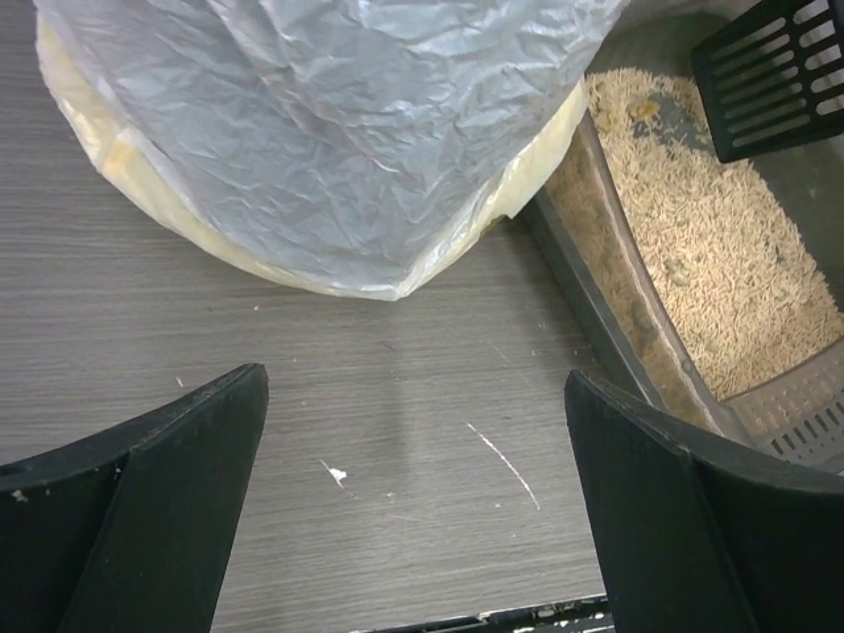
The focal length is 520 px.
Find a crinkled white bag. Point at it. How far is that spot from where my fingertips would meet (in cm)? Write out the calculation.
Where the fingertips would meet: at (413, 378), depth ≈ 14.9 cm
Crinkled white bag: at (332, 144), depth ≈ 18.2 cm
Ahead = object depth − fingertip depth = 18.2 − 14.9 = 3.3 cm
Right of the fingertips ≈ -2.9 cm
Down from the fingertips ≈ -7.9 cm
Distance = √(ahead² + right² + down²) = √(3.3² + (-2.9)² + (-7.9)²) = 9.0 cm
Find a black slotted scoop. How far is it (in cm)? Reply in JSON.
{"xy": [769, 73], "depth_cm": 39.3}
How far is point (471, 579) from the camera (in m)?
0.343
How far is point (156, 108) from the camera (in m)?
0.201
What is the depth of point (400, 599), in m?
0.332
